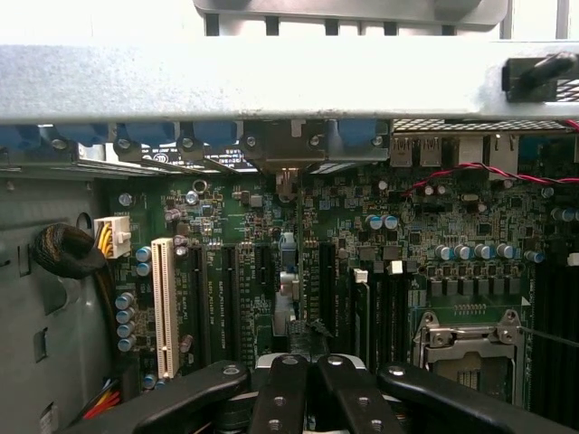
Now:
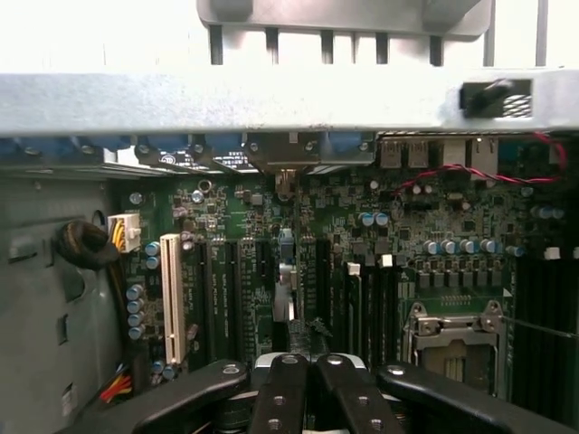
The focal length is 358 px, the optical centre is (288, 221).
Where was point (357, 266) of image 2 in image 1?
[365, 273]
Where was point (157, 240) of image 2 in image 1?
[148, 244]
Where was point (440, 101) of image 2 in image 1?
[478, 82]
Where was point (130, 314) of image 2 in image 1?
[120, 324]
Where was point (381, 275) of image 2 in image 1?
[390, 282]
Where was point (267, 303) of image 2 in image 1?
[267, 312]
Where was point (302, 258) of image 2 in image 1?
[305, 265]
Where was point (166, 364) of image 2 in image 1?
[158, 379]
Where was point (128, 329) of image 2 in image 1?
[117, 340]
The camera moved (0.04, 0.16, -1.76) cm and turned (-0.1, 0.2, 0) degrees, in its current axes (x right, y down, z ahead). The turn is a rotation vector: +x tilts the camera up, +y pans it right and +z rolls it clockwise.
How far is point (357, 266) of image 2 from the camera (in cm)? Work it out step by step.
Match in image 1: (365, 273)
Lens distortion: small
With the camera's turn undone = (365, 273) rotated by (0.1, -0.2, 0) degrees = (364, 272)
Parallax in x = 364 - 357 = 7 px, too small to triangulate
Depth ≈ 22.8 cm
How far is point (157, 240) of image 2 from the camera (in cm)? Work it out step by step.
Match in image 1: (148, 244)
Lens distortion: small
With the camera's turn undone = (148, 244) rotated by (0.1, -0.2, 0) degrees = (147, 243)
Parallax in x = 147 - 157 = -10 px
Pixels from centre = 147 - 288 = -141 px
Depth = (focal length · move right - pixels from centre · move ahead) / parallax = (358 · 0.04 - (-141) · (-1.76)) / (-10) = (14.32 - 248.16) / (-10) = -233.84 / (-10) = 23.4 cm
